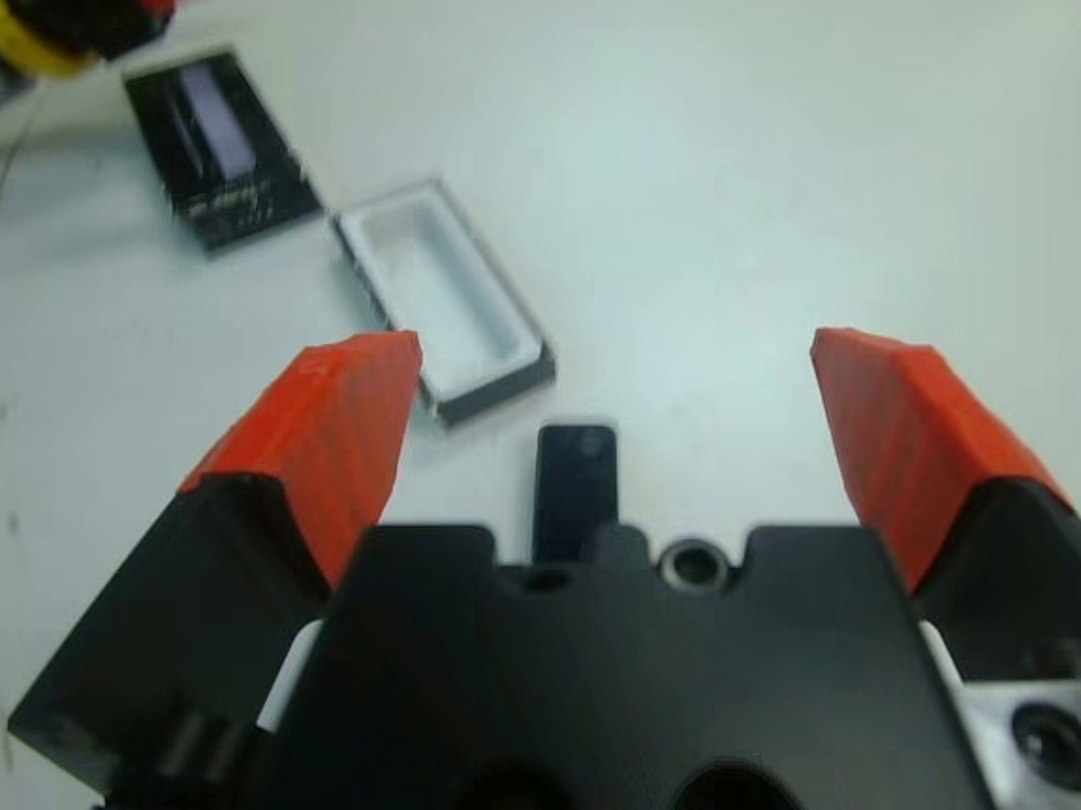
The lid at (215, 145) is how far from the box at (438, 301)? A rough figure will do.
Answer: 5 inches
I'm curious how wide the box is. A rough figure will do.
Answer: 2 inches
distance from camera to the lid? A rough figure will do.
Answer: 9 inches
